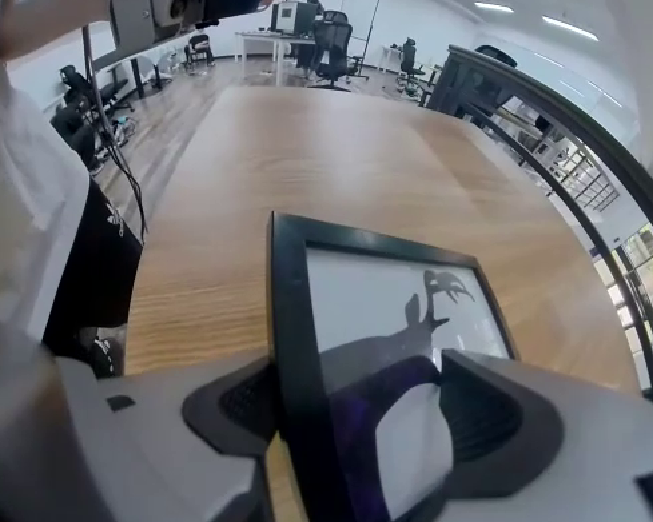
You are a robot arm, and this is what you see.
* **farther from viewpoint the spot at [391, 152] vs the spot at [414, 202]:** The spot at [391, 152].
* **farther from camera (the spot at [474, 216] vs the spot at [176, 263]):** The spot at [474, 216].
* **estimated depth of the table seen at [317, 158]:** 267 millimetres.
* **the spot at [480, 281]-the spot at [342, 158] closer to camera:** The spot at [480, 281].
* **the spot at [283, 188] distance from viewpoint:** 228 millimetres.
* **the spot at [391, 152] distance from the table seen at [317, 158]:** 135 millimetres.
